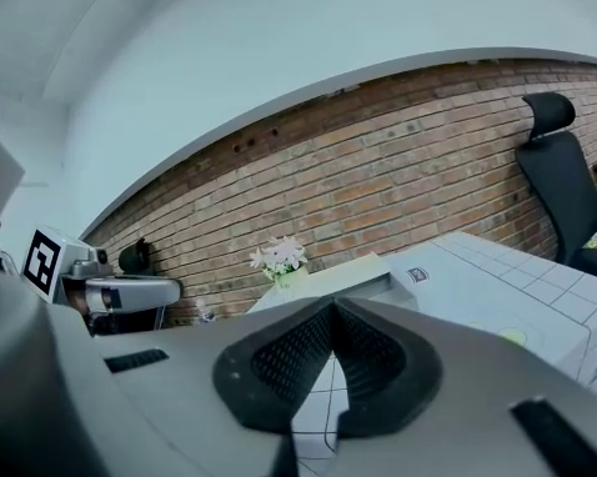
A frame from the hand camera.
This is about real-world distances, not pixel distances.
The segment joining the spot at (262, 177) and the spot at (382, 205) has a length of 51.1 cm.
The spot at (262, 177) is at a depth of 78.4 cm.
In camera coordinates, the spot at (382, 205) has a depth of 66.2 cm.
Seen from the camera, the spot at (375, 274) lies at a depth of 41.9 cm.
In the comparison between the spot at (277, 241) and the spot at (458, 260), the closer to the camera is the spot at (458, 260).
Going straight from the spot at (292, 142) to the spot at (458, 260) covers 72.7 cm.
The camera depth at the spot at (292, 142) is 71.7 cm.
